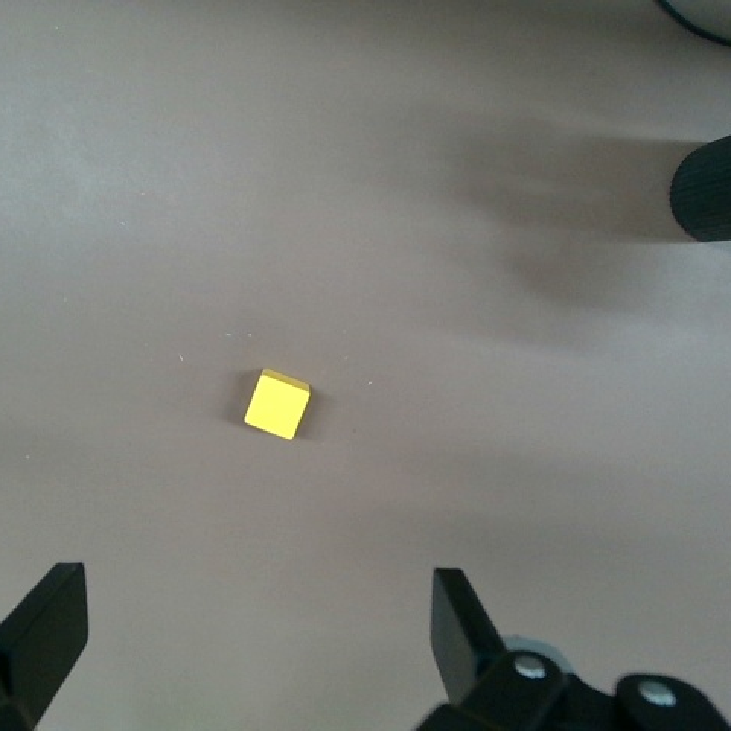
To be level with the yellow block at pixel (x=280, y=396), the gripper must still advance 392 millimetres.
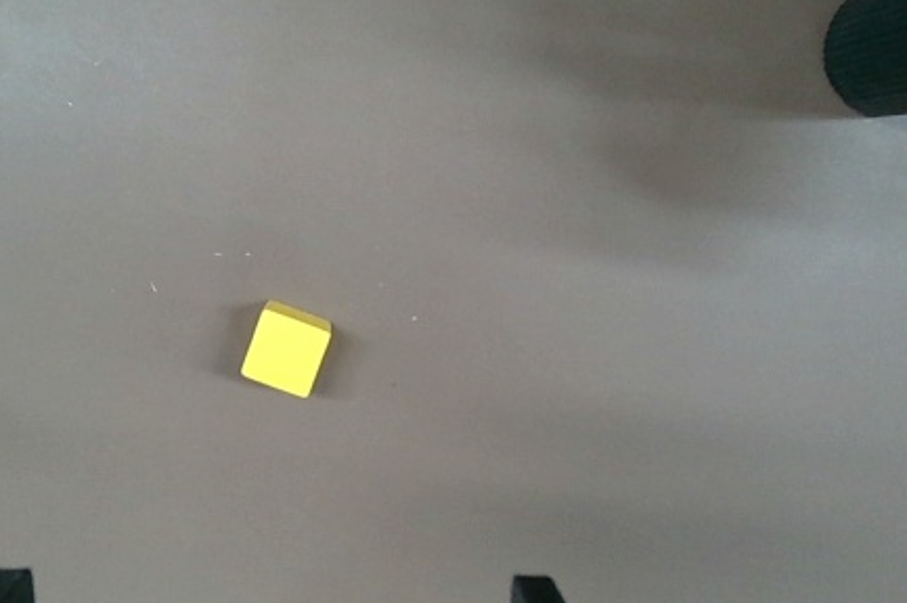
To be level with the yellow block at pixel (x=290, y=344), the gripper must still advance 392 millimetres.
